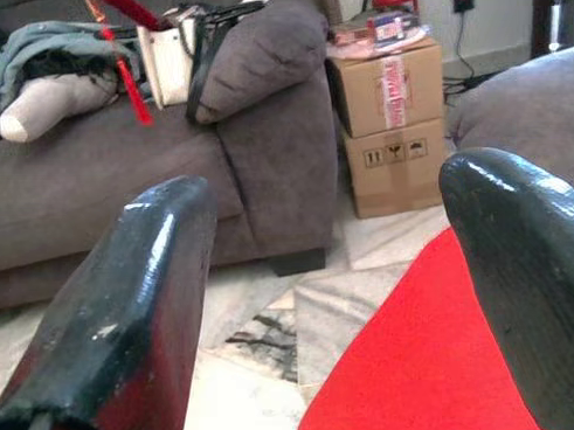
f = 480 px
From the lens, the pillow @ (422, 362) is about 349 millimetres away.
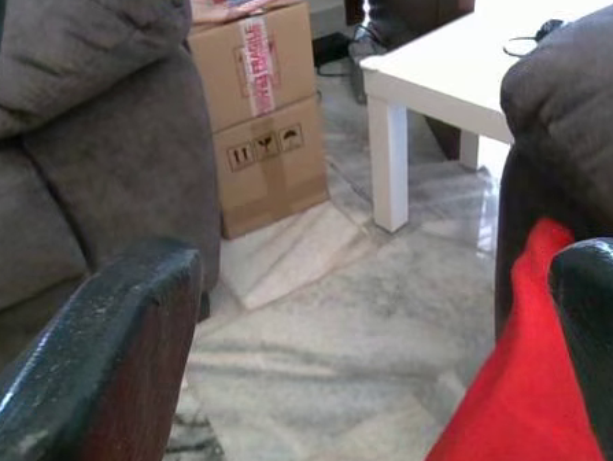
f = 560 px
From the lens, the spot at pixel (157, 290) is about 78 millimetres away.
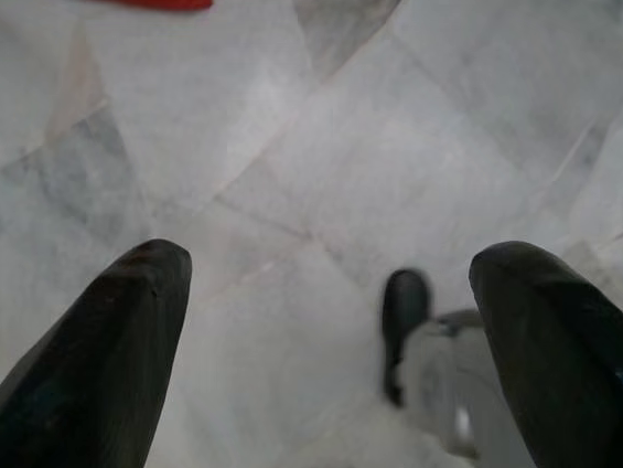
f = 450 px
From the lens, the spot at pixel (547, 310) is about 73 millimetres away.
